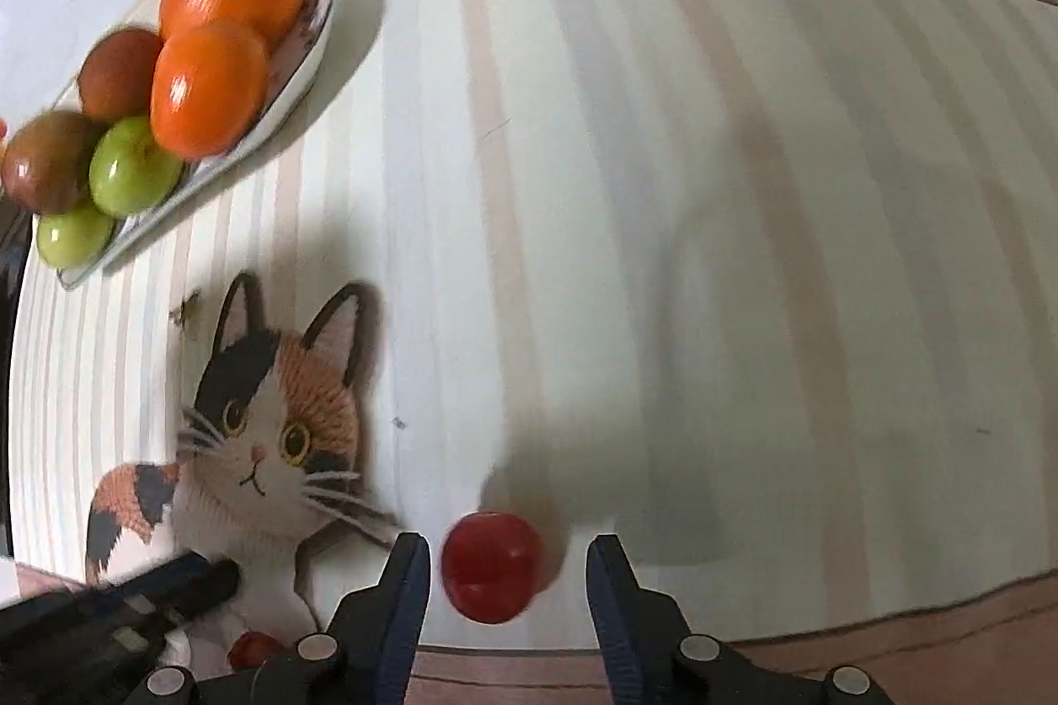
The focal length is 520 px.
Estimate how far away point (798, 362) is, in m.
0.13
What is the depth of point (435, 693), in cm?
15.5
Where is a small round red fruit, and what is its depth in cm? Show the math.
Pixel: (490, 575)
Edge pixels: (493, 511), (493, 624)
Size in pixels = 624 - 511 = 113 px
Actual size ≈ 3.1 cm
Distance = focal length * actual size / size in pixels = 520 * 3.1 / 113 = 14.3 cm
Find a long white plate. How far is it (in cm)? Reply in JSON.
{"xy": [320, 36], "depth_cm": 16.5}
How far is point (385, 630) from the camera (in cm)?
8.2
